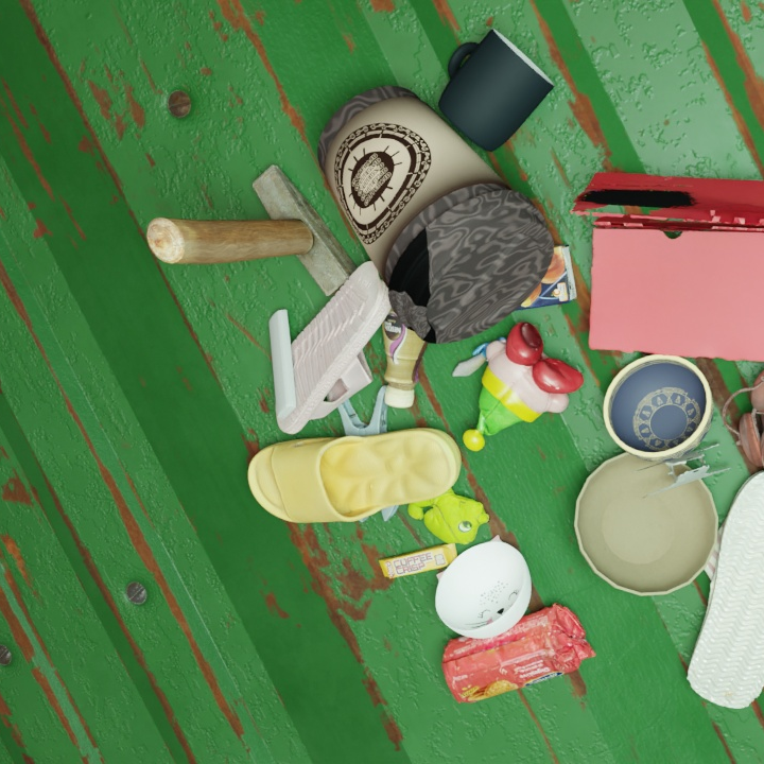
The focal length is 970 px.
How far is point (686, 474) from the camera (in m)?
0.982
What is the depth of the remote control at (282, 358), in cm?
111.3
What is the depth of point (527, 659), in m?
1.069
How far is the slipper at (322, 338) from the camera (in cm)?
109.2
